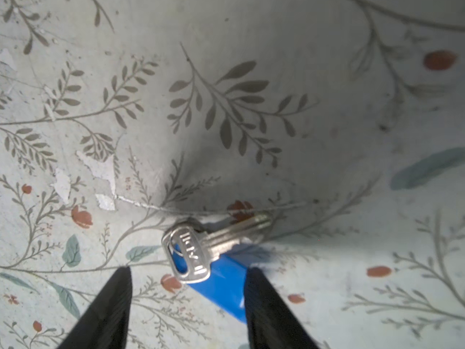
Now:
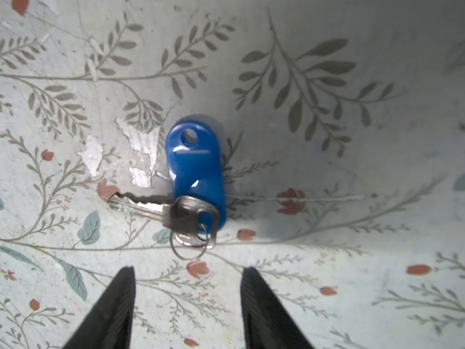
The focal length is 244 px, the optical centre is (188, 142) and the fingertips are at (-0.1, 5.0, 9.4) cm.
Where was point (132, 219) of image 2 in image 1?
[105, 240]
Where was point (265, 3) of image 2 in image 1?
[178, 40]
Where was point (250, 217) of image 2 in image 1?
[207, 230]
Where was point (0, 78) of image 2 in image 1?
out of view
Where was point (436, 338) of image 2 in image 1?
[416, 343]
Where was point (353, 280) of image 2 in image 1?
[317, 286]
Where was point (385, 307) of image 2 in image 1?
[356, 311]
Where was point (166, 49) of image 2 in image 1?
[105, 88]
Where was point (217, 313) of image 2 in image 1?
[197, 326]
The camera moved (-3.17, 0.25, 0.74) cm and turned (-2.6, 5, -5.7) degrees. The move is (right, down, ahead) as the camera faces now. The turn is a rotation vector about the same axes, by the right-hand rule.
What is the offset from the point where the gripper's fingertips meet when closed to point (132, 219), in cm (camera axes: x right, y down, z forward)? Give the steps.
Match in image 1: (105, 240)
Lens distortion: small
With the camera's turn undone = (105, 240) rotated by (2.6, -5, 5.7) degrees = (73, 221)
Disparity in x = 73 - 132 = -59 px
Pixels from centre = 73 - 188 = -115 px
Depth = (focal length * move right - pixels from centre * move ahead) / disparity = (244 * (-3.17) - (-115) * 0.74) / (-59) = (-773.48 - (-85.1)) / (-59) = -688.38 / (-59) = 11.7 cm
Right of the camera ≈ -2.7 cm
Down from the camera ≈ 3.5 cm
Offset = (right, down, depth) - fingertips = (-2.7, 3.5, 11.7) - (-0.1, 5.0, 9.4) = (-2.6, -1.5, 2.3) cm
Between the fingers? no
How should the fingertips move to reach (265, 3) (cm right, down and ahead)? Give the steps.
Match in image 1: (178, 40)
Lens distortion: small
With the camera's turn undone = (178, 40) rotated by (2.6, -5, 5.7) degrees = (167, 25)
Disparity in x = 167 - 265 = -98 px
Pixels from centre = 167 - 188 = -21 px
Depth = (focal length * move right - pixels from centre * move ahead) / disparity = (244 * (-3.17) - (-21) * 0.74) / (-98) = (-773.48 - (-15.54)) / (-98) = -757.94 / (-98) = 7.7 cm
Right of the camera ≈ 2.4 cm
Down from the camera ≈ -4.1 cm
Offset = (right, down, depth) - fingertips = (2.4, -4.1, 7.7) - (-0.1, 5.0, 9.4) = (2.5, -9.1, -1.7) cm
Between the fingers? no
